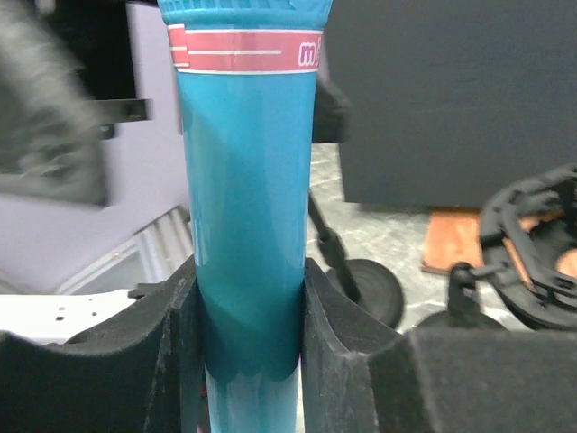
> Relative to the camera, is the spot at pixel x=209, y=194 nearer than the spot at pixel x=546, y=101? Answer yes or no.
Yes.
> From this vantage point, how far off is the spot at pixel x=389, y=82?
Its depth is about 43.4 centimetres.
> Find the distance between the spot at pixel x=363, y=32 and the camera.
41.8 centimetres from the camera.
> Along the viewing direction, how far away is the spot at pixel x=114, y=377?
Estimated at 5.3 centimetres.
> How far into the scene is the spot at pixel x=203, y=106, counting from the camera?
8.6 centimetres, roughly.
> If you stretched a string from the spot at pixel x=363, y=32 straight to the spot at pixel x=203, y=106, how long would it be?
I'd say 38.6 centimetres.
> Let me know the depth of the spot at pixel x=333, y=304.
Estimated at 9.6 centimetres.
